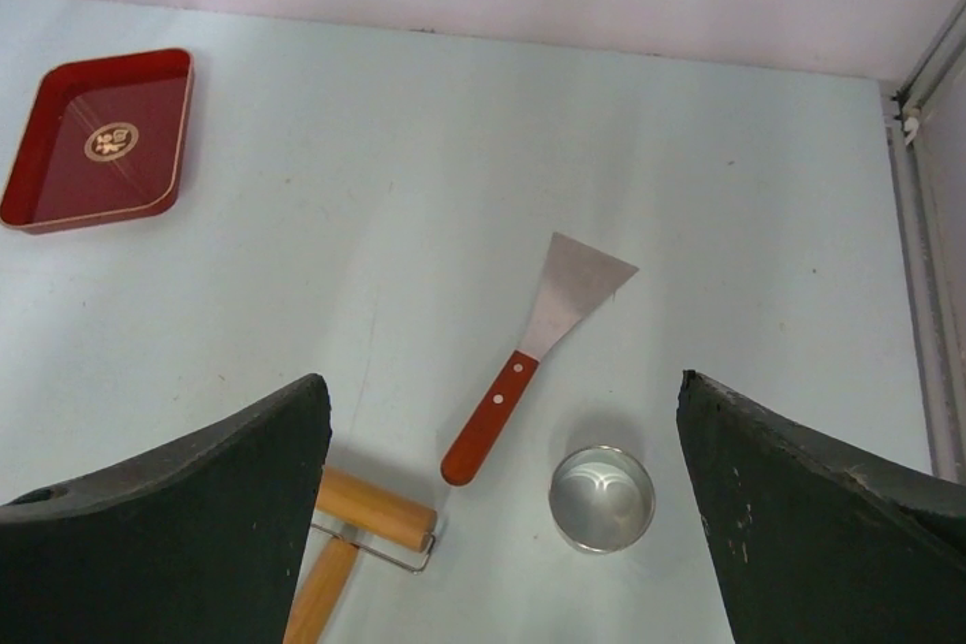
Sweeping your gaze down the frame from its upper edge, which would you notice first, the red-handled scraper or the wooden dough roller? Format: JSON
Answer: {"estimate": "the red-handled scraper"}
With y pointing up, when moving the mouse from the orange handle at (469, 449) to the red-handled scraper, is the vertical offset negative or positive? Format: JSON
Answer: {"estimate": "positive"}
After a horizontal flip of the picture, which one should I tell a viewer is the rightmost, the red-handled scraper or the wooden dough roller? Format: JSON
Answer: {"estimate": "the wooden dough roller"}
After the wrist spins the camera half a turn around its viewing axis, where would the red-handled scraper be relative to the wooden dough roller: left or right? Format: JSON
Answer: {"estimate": "left"}
